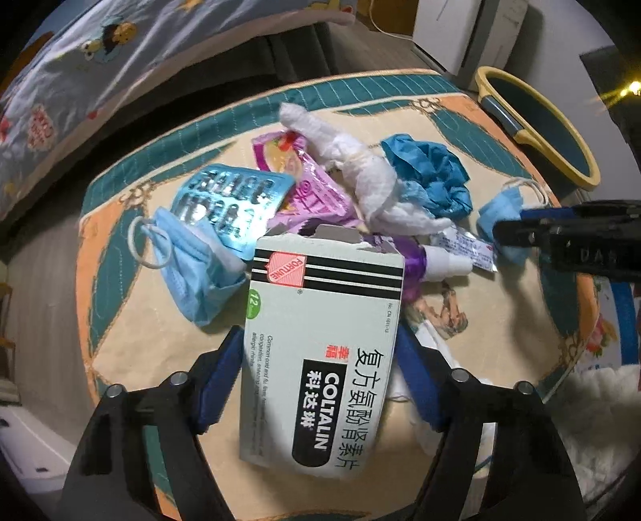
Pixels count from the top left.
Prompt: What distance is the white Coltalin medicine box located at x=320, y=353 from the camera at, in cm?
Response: 10.6

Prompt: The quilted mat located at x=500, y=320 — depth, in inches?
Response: 5.6

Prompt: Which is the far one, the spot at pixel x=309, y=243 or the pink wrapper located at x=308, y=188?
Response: pink wrapper located at x=308, y=188

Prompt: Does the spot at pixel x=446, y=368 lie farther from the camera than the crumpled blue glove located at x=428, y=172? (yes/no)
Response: no

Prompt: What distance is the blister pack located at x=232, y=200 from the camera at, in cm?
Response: 16.3

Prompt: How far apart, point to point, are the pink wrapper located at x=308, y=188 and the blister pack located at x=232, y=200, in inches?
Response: 2.2

